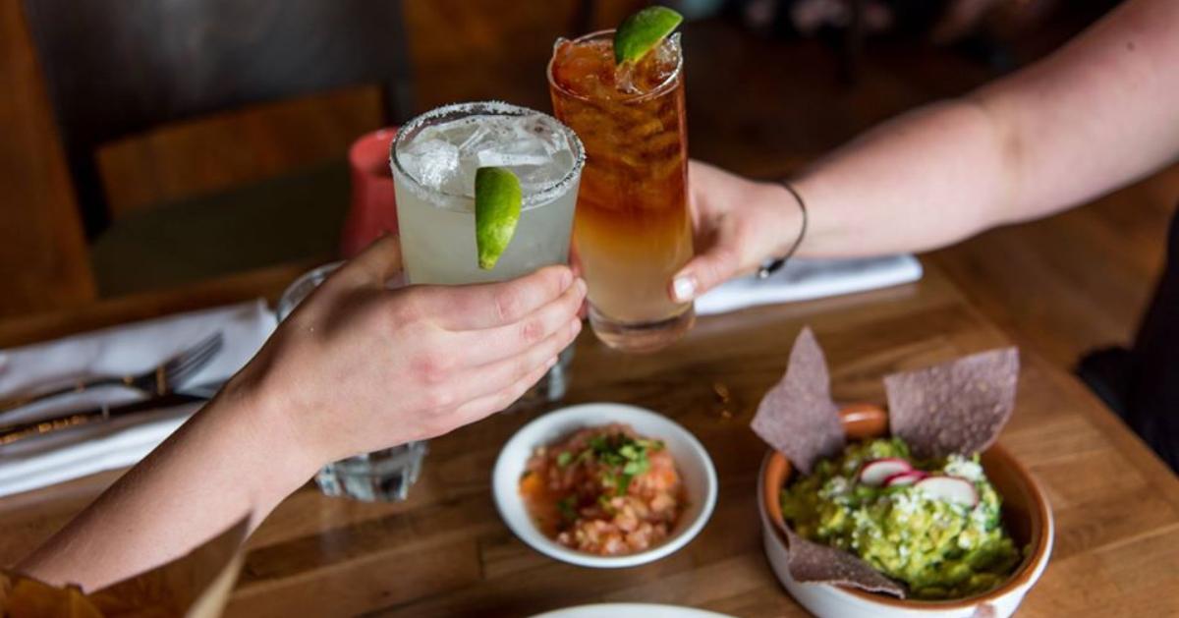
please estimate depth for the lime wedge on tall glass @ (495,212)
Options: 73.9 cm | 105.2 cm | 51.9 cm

73.9 cm

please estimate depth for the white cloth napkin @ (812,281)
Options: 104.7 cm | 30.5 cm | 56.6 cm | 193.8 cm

104.7 cm

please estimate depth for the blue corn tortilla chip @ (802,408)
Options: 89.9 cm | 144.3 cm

89.9 cm

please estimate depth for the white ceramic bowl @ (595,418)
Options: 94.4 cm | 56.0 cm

94.4 cm

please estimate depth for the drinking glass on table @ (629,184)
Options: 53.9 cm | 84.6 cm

84.6 cm

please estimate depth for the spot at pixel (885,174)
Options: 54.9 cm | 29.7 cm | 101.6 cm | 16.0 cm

101.6 cm

